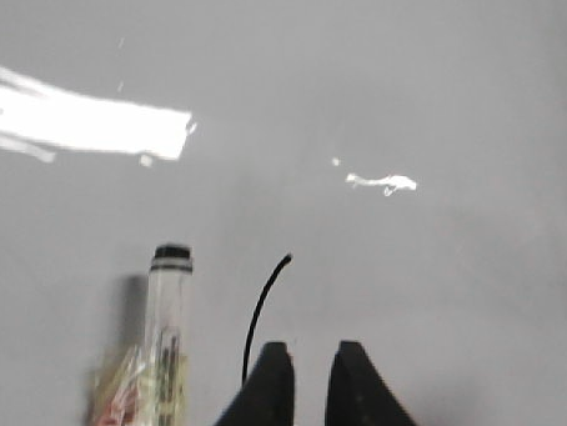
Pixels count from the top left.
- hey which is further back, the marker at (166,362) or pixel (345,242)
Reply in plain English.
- Ranking the marker at (166,362) and pixel (345,242) by depth, the farther comes out as pixel (345,242).
